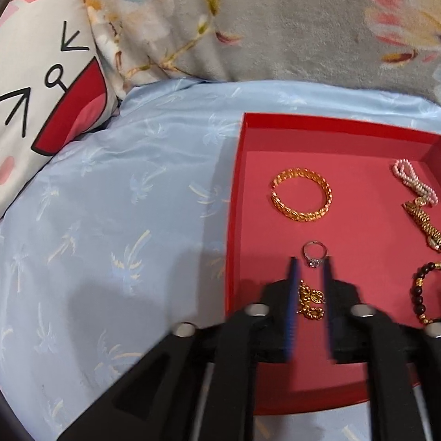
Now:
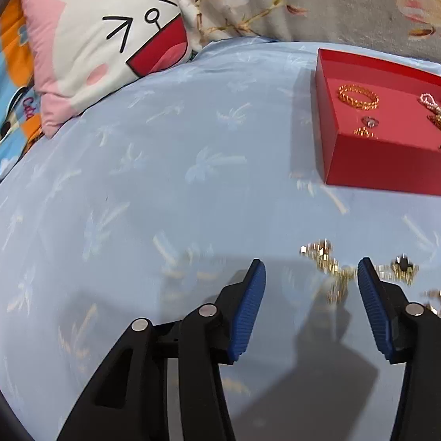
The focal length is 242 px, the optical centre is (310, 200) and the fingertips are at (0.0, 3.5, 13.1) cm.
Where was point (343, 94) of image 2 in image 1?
[274, 194]
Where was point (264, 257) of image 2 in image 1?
out of view
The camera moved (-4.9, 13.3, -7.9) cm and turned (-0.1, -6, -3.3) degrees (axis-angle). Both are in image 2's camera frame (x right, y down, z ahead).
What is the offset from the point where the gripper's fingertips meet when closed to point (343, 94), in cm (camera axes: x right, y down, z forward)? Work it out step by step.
In image 1: (274, 194)
Lens distortion: too large to triangulate
Estimated depth ≈ 28.9 cm
Right of the camera ≈ 4.2 cm
Down from the camera ≈ -13.6 cm
From the fingertips = (right, down, depth) - fingertips = (4.2, -13.6, 28.9) - (0.0, 3.5, 13.1) = (4.2, -17.1, 15.8) cm
Is that point where the fingertips would close? no
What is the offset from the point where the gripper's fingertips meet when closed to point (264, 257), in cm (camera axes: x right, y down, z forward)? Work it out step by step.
In image 1: out of view, so can't triangulate
Estimated depth ≈ 14.0 cm
Right of the camera = (x - centre x) × depth / focal length = (264 - 310) × 14.0 / 242 = -2.7 cm
Down from the camera = (y - centre y) × depth / focal length = (257 - 200) × 14.0 / 242 = 3.3 cm
From the fingertips = (right, down, depth) - fingertips = (-2.7, 3.3, 14.0) - (0.0, 3.5, 13.1) = (-2.7, -0.2, 0.9) cm
Is that point where the fingertips would close? maybe
